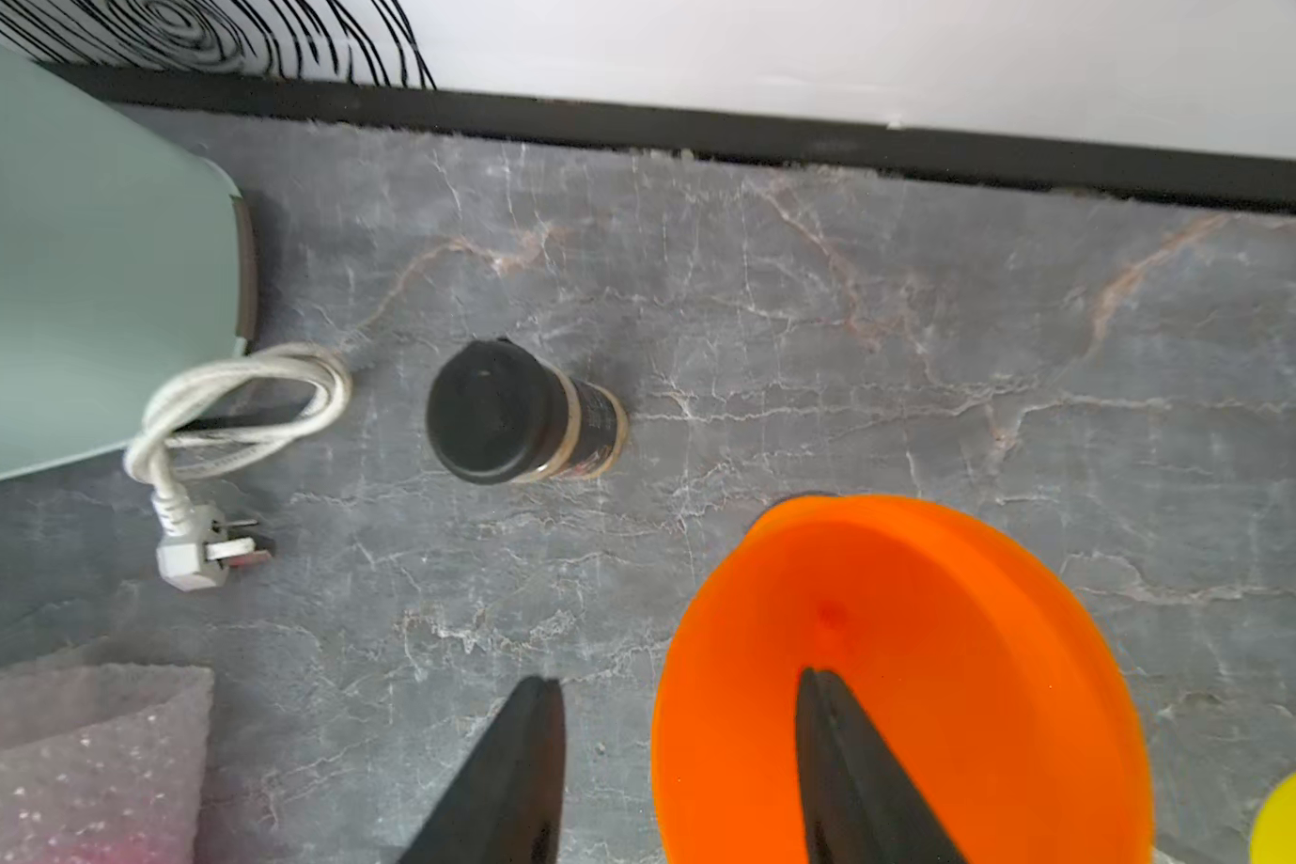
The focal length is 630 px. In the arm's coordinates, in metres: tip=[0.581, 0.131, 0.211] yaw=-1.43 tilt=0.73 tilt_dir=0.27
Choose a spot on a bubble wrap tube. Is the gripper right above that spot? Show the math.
Bubble wrap tube: at (34, 779)
Going straight down, the gripper lands at: (732, 592)
Offset right in the image ≈ -0.236 m
Offset up in the image ≈ -0.054 m
Image right, in the arm's axes = (cos(yaw), sin(yaw)) = (cos(-1.43), sin(-1.43)) = (0.140, -0.990)
Image up, in the arm's axes = (-sin(yaw), cos(yaw)) = (0.990, 0.140)
Move = offset right × image right + offset up × image up = -0.236 × (0.140, -0.990) + (-0.054) × (0.990, 0.140) = (-0.086, 0.226) m
Target = tip + move = (0.581, 0.131) + (-0.086, 0.226) = (0.495, 0.357) m
Length of the move = √((-0.086)² + 0.226²) = 0.242 m
Lined up (within 0.02 m)? 0.242 ≥ 0.02, so no
